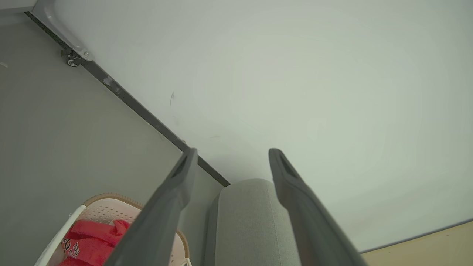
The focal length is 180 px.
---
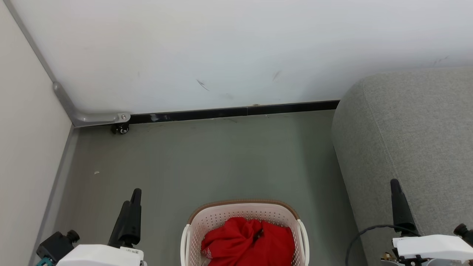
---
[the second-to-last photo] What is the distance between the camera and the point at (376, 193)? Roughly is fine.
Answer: It's roughly 116 cm from the lens.
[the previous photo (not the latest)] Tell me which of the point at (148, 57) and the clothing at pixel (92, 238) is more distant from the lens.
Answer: That would be the point at (148, 57).
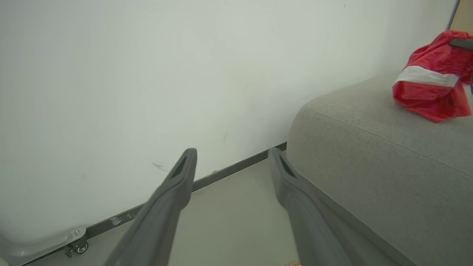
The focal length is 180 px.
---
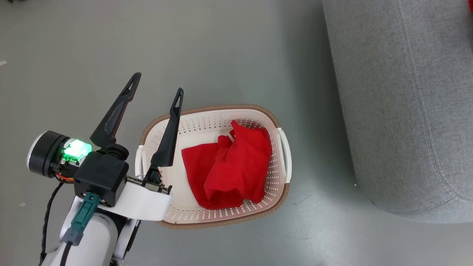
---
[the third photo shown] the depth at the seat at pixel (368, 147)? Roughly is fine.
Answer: It's 40 cm away.
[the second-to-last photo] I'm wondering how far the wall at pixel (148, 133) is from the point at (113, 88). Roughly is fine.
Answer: Close to 16 cm.
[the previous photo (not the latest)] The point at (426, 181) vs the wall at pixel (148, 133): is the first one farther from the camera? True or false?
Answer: false
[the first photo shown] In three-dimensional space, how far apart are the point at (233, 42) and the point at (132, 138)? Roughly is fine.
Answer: Approximately 54 cm.
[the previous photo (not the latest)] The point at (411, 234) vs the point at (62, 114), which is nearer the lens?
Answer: The closer one is the point at (411, 234).
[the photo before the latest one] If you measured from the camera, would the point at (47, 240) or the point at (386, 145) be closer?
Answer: The point at (386, 145), it seems.
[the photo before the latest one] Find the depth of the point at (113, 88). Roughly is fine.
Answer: It's about 49 cm away.
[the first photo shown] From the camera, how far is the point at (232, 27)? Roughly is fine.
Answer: The depth is 63 cm.
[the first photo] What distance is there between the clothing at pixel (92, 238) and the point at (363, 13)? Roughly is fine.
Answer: ~99 cm
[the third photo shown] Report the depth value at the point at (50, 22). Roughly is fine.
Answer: Roughly 38 cm from the viewpoint.
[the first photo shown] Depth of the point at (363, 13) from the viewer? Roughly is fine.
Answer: The depth is 60 cm.
